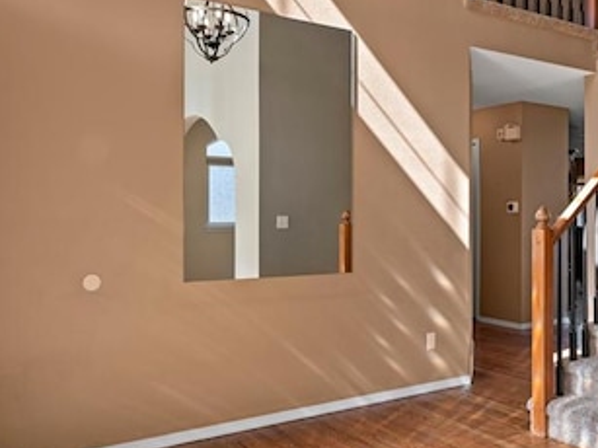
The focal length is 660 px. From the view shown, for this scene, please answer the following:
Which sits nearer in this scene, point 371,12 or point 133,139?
point 133,139

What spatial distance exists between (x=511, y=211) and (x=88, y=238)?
5.13m

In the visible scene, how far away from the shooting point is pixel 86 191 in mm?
3511

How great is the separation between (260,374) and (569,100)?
460cm

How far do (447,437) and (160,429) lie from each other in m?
1.59

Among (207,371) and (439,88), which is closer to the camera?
(207,371)

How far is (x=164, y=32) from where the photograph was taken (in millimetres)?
3704

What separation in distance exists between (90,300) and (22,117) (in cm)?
97

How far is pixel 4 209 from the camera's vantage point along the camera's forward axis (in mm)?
3337

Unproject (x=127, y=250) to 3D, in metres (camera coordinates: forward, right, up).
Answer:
(3.61, -0.89, -0.13)

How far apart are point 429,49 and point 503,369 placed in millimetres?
2632

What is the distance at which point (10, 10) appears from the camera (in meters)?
3.35

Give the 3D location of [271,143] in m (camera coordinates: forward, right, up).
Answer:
(4.21, -0.16, 0.51)

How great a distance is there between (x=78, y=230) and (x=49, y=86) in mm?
731

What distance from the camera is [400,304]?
15.0ft

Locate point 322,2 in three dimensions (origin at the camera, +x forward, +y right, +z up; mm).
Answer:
(4235, 160, 1426)

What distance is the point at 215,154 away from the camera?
3903 mm

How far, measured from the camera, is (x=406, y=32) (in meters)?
4.58

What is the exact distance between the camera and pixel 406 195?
15.1 feet

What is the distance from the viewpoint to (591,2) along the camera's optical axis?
5.51 meters
